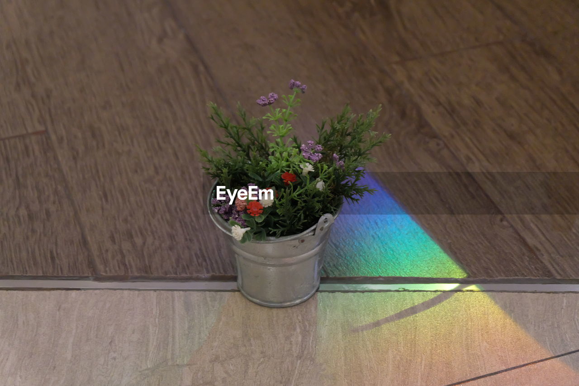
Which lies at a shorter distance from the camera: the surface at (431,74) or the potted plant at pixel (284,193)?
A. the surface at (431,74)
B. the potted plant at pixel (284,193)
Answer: B. the potted plant at pixel (284,193)
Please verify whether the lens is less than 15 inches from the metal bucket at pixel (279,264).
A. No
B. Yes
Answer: A. No
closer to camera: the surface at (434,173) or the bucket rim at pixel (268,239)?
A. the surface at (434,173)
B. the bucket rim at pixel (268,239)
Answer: B. the bucket rim at pixel (268,239)
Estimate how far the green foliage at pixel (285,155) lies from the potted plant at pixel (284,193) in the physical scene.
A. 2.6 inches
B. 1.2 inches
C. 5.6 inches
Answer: B. 1.2 inches
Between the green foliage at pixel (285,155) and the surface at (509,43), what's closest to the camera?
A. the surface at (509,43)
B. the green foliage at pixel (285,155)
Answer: B. the green foliage at pixel (285,155)
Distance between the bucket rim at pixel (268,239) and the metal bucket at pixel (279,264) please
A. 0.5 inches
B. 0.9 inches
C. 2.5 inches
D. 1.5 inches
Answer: D. 1.5 inches
